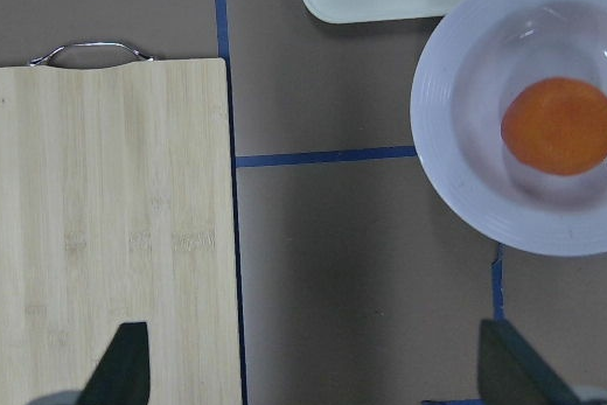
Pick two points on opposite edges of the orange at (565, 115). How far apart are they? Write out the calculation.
Real span ≈ 7.7 cm
Endpoints: (538, 169), (582, 82)
Apparent span = √((582 - 538)² + (169 - 82)²) = 97 px
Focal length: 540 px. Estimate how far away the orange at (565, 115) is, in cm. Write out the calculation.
Distance = focal length · real span / apparent span = 540 · 7.7 / 97 = 42.9 cm
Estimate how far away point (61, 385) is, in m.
0.480
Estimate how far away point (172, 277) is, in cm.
47.9
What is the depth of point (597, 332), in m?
0.499
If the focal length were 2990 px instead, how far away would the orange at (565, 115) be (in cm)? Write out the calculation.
Distance = focal length · real span / apparent span = 2990 · 7.7 / 97 = 237.4 cm
